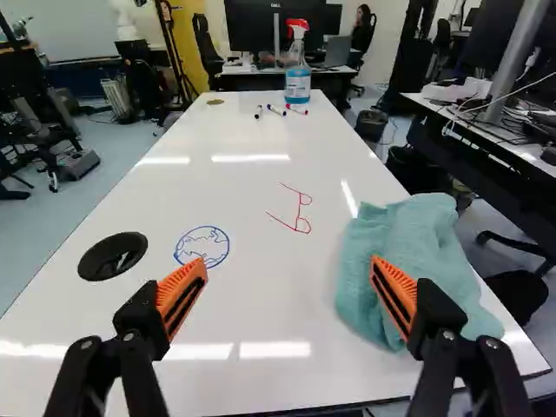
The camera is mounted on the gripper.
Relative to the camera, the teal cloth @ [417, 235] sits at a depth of 24.7 centimetres.
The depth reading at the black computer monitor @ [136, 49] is 229.8 centimetres.
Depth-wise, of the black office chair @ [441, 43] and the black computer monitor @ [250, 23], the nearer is the black computer monitor.
